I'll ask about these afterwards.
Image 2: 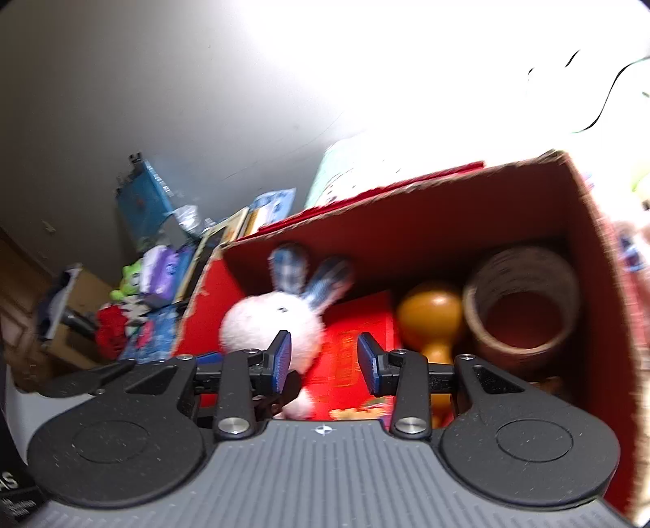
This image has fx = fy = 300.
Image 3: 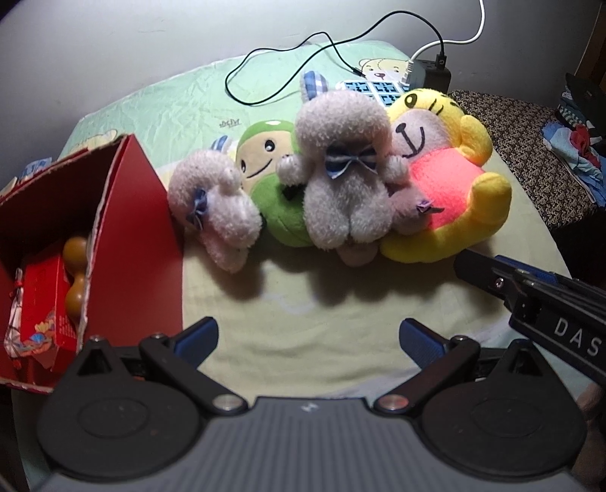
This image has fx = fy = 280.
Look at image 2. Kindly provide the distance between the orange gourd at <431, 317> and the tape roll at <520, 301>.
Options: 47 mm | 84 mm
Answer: 84 mm
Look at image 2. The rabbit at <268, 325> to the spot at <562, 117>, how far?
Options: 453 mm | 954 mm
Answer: 453 mm
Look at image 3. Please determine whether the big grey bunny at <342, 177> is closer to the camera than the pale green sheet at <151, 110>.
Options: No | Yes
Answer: Yes
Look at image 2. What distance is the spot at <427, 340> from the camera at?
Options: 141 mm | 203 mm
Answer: 203 mm
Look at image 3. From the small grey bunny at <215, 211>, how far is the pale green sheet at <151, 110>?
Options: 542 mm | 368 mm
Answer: 368 mm
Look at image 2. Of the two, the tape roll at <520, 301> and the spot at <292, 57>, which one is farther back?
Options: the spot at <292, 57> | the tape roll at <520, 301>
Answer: the spot at <292, 57>
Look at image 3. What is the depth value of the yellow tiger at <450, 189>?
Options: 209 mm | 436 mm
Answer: 209 mm
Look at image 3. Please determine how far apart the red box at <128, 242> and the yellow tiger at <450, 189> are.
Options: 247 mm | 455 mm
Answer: 247 mm
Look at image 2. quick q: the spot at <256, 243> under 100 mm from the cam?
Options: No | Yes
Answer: No
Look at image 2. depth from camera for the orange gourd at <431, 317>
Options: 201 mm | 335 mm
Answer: 201 mm
